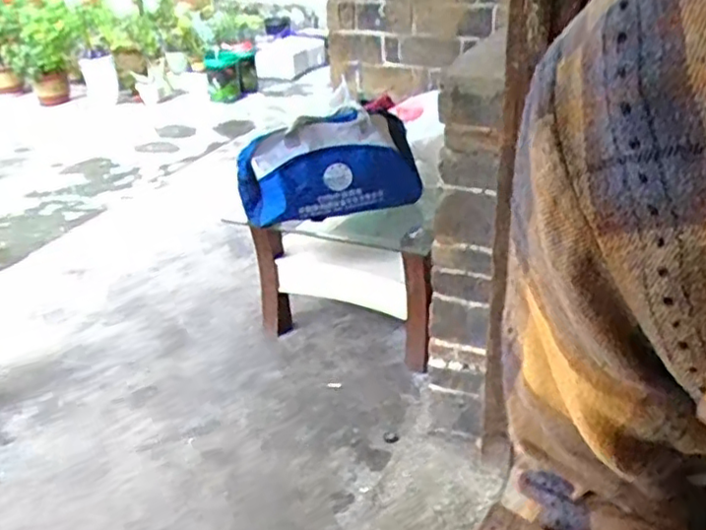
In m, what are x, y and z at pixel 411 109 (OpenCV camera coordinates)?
(0.193, -0.515, 2.237)

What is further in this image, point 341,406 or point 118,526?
point 341,406

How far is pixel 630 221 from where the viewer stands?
0.183 m

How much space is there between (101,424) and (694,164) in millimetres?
2111

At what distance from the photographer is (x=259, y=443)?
187.8cm

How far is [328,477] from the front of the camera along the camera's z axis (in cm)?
172.7

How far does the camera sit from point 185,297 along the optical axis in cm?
273.8

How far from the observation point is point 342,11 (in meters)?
2.678

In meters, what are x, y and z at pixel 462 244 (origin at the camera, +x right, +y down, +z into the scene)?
(0.230, -0.042, 1.416)

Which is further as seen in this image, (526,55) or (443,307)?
(443,307)

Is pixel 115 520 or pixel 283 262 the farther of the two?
pixel 283 262

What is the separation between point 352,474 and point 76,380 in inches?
42.13

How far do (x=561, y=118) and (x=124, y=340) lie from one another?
2.467 metres

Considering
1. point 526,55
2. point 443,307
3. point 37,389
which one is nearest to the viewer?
point 526,55

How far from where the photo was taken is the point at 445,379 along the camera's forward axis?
1619 millimetres

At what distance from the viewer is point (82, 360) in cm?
238.4

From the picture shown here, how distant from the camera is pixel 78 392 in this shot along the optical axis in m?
2.193

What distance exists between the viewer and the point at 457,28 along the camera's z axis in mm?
2695

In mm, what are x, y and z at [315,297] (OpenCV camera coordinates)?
(-135, 116, 2437)

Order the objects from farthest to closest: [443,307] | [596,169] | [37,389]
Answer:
1. [37,389]
2. [443,307]
3. [596,169]

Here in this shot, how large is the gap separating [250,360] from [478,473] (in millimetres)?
933

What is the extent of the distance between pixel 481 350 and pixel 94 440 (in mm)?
1181

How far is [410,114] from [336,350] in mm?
815
